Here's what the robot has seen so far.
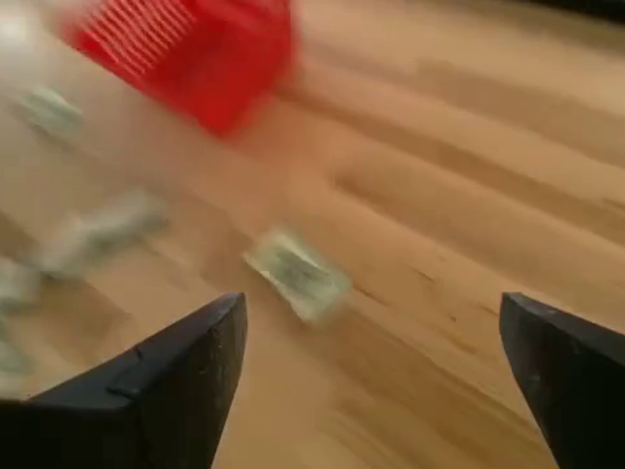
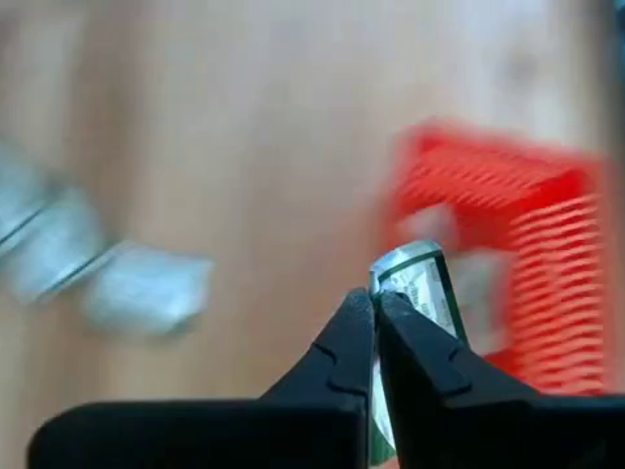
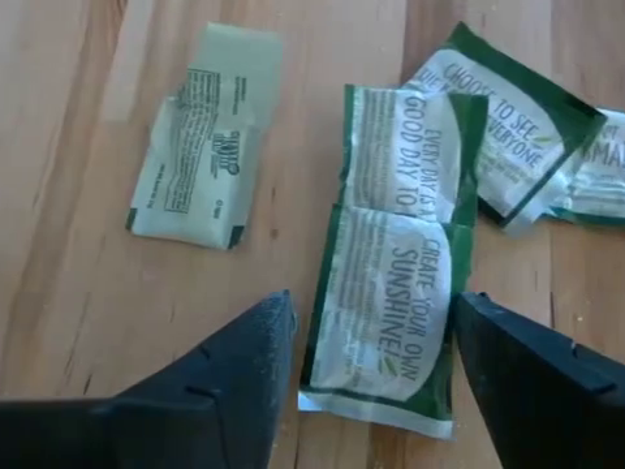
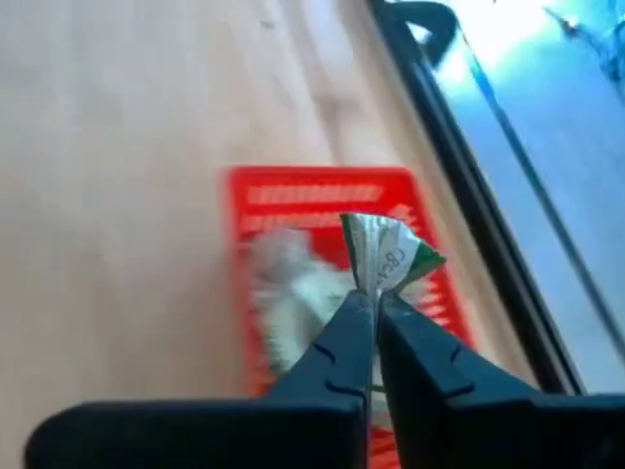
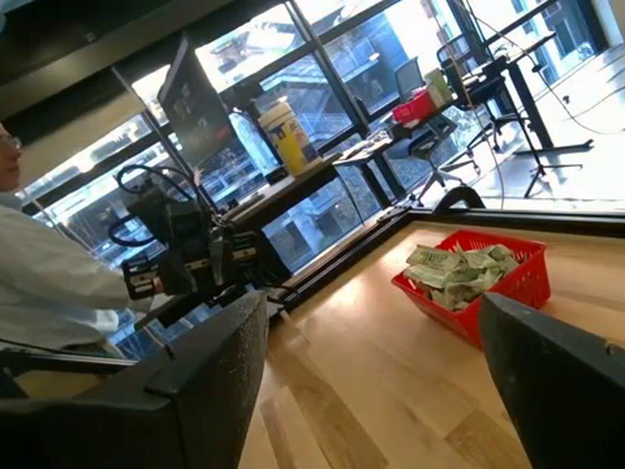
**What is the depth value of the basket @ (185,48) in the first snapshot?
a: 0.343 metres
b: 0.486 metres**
a

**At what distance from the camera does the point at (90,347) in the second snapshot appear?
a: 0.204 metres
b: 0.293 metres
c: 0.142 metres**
a

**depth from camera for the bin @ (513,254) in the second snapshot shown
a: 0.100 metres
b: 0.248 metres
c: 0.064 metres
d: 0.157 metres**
b

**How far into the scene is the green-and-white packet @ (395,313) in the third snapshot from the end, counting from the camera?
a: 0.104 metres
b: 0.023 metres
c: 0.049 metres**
a

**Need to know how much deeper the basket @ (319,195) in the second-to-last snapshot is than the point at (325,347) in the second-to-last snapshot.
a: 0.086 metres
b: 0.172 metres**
b

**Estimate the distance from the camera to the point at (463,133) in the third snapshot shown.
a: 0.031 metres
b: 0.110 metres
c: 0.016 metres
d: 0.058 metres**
b

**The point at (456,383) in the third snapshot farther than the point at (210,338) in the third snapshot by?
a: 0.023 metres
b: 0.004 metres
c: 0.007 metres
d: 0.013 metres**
a

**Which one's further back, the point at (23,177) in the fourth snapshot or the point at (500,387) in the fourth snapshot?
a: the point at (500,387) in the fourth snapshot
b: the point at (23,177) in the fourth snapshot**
b

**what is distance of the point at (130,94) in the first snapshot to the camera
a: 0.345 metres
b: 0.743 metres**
a

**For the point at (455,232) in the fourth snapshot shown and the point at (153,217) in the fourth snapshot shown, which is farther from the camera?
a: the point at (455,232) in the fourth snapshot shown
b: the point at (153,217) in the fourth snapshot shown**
a

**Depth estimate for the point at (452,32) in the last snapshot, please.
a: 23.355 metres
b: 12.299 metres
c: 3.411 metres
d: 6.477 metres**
c

